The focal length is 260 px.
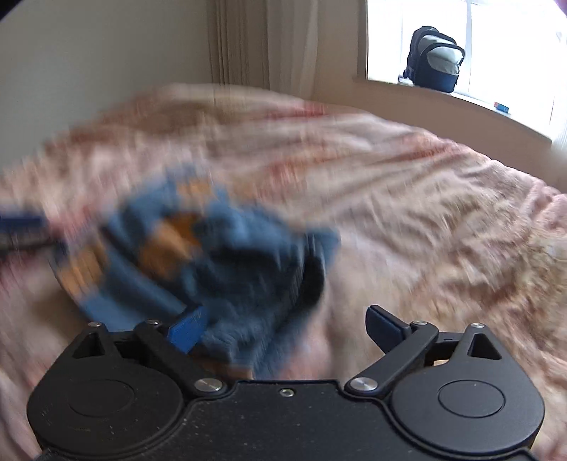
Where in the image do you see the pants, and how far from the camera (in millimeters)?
(220, 255), 185 millimeters

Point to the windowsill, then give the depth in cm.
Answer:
(477, 103), 105.9 cm

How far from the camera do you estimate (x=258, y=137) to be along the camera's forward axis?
1.371 ft

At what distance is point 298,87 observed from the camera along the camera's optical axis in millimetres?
1558

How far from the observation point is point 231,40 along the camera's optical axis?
5.325 feet

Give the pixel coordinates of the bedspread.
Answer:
(408, 199)

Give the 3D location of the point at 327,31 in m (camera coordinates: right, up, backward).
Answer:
(0.268, 1.392, -1.305)

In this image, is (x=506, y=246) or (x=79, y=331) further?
(x=506, y=246)

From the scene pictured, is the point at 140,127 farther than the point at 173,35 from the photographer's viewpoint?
No

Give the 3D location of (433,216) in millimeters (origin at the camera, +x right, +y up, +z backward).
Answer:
(156, 30, -250)

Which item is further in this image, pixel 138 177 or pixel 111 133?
pixel 111 133

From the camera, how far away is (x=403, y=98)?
129.2 cm

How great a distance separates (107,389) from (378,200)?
0.933 feet

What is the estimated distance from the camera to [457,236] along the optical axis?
0.231 metres

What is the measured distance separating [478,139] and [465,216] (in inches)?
53.38

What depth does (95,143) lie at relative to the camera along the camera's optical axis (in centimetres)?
55.3

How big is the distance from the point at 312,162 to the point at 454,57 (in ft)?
5.095

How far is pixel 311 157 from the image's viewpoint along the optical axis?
0.356m

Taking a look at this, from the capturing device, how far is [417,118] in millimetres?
1302

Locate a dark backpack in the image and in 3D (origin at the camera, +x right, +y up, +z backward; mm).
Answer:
[436, 59], at (882, 1091, -1082)

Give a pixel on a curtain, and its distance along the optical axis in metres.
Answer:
(245,43), 1.580 metres

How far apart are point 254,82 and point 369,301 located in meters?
2.073
